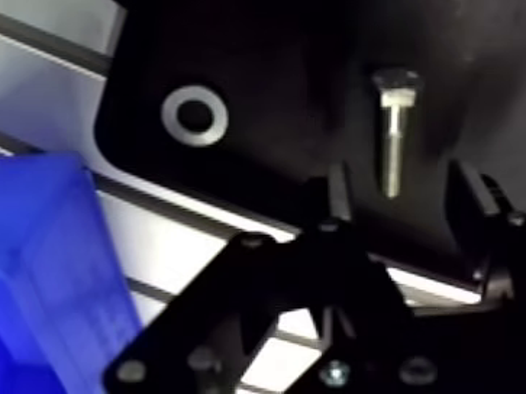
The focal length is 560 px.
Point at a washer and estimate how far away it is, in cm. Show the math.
Location: (197, 139)
Edge pixels: (163, 116), (228, 116)
Size in pixels = 228 - 163 = 65 px
Physical size ~ 2.3 cm
Distance = focal length * physical size / size in pixels = 560 * 2.3 / 65 = 19.8 cm
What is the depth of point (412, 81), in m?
0.174
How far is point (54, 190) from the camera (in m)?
0.181
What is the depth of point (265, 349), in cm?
26.0
